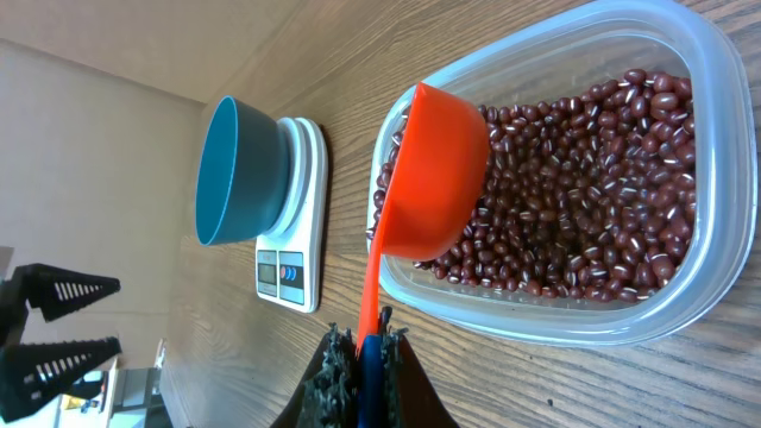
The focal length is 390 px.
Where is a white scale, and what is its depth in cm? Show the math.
Pixel: (289, 259)
Opposite edges: (285, 306), (297, 118)
Size in pixels = √((297 - 285)² + (306 - 118)²) = 188 px
Real size ≈ 21.0 cm
Distance = focal length · real size / size in pixels = 390 · 21.0 / 188 = 43.6 cm
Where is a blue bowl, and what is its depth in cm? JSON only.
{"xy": [241, 189], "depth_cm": 36.4}
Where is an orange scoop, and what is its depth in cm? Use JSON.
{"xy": [436, 178], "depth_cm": 13.0}
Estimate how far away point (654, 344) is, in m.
0.163
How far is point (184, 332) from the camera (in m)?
0.884
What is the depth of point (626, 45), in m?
0.137
